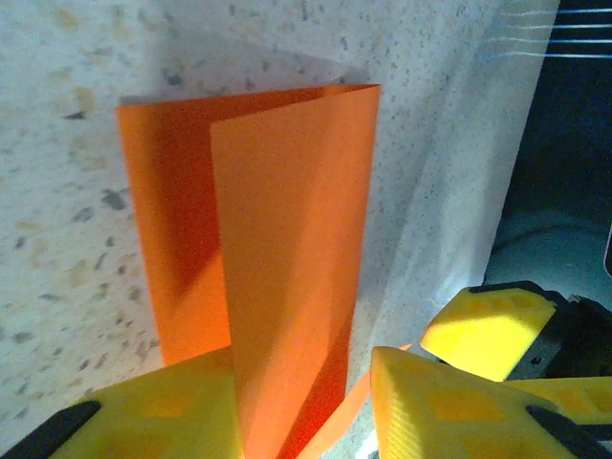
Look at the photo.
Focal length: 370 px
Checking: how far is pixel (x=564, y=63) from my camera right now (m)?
0.512 m
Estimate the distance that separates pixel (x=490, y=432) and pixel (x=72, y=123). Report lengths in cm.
8.3 cm
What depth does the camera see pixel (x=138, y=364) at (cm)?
8.5 cm
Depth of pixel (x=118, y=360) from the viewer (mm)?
81 mm
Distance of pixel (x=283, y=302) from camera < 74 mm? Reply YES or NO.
NO
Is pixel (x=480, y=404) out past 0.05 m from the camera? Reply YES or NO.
YES
